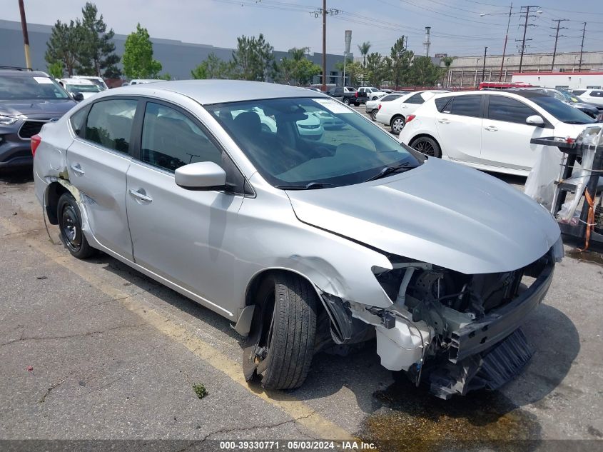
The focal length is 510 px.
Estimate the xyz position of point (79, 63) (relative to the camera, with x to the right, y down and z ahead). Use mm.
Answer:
(-23493, -17147, 53531)

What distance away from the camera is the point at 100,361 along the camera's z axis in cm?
330

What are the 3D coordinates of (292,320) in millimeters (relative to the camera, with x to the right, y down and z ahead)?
(-50, 511, 2744)

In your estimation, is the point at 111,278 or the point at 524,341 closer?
the point at 524,341

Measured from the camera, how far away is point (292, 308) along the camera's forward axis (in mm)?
2744

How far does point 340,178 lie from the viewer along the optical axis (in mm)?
3172

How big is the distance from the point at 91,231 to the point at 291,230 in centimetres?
240

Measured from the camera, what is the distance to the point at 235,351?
3441 mm

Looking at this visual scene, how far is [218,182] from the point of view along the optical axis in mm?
2969

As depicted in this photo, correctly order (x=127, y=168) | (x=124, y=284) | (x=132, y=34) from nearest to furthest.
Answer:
1. (x=127, y=168)
2. (x=124, y=284)
3. (x=132, y=34)

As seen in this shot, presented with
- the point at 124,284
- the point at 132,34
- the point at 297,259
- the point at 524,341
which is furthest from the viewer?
the point at 132,34

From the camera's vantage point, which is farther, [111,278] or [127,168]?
[111,278]

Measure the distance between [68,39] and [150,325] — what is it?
57070 mm

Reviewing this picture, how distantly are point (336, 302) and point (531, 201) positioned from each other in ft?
5.57

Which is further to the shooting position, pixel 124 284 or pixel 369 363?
pixel 124 284

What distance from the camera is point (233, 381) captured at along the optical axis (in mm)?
3119

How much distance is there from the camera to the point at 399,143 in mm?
4129

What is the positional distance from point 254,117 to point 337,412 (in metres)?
1.96

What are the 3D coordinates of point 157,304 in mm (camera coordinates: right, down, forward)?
(-1175, 640, 4121)

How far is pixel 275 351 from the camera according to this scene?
9.23 feet

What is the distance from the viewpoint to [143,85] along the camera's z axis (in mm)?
4117

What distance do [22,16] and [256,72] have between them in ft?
106

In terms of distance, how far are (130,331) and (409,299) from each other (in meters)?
2.12
